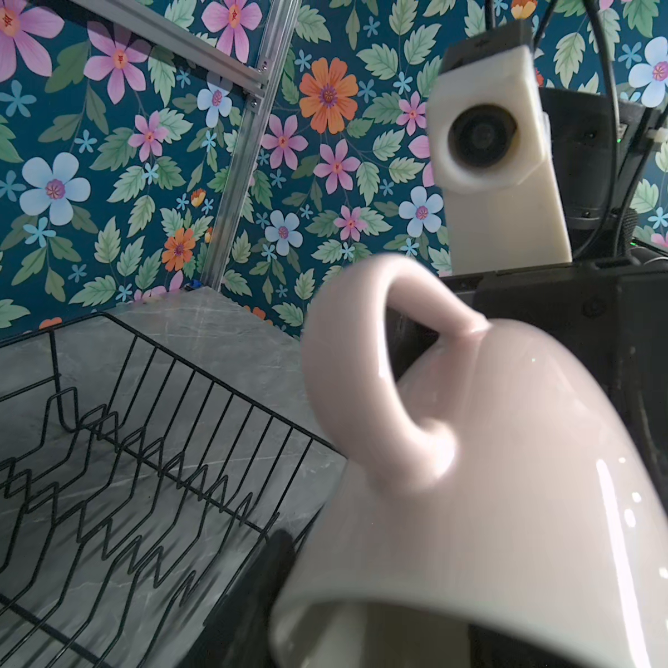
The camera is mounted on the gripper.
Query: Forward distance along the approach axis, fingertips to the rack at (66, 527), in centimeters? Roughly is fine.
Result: I'd say 18 cm.
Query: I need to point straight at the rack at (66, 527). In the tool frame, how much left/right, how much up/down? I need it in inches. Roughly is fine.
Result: To line the gripper up with the rack at (66, 527) in its own frame, it should move 11 in to the left and 8 in down.
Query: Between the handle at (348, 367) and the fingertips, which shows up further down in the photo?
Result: The fingertips are further down in the photo.
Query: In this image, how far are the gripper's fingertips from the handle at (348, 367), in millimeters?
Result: I'd put it at 58 mm.
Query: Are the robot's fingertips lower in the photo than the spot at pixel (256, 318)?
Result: Yes.
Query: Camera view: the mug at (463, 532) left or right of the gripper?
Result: Confirmed: right.
